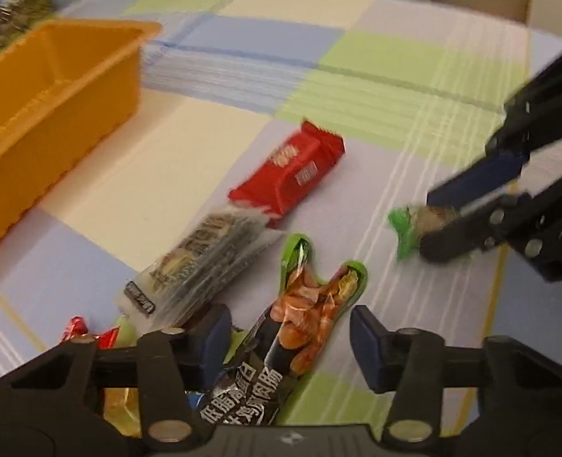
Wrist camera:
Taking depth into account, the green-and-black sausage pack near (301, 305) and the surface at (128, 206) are 14.7 cm apart.
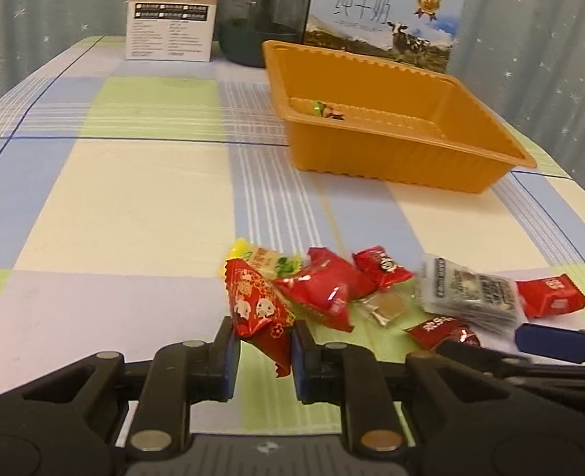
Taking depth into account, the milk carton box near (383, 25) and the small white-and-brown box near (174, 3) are 33.1 cm apart.
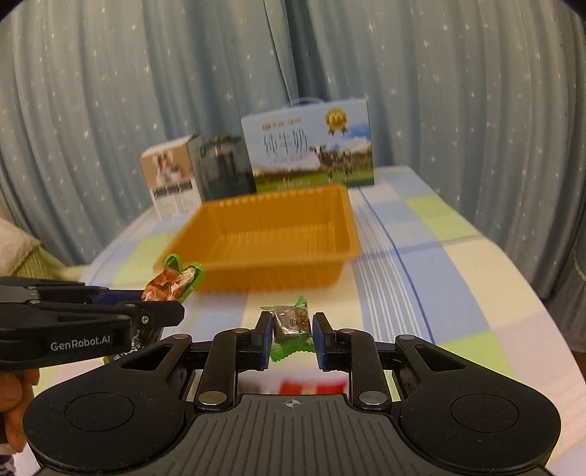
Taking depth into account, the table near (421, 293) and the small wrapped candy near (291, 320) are 23.7 cm apart.
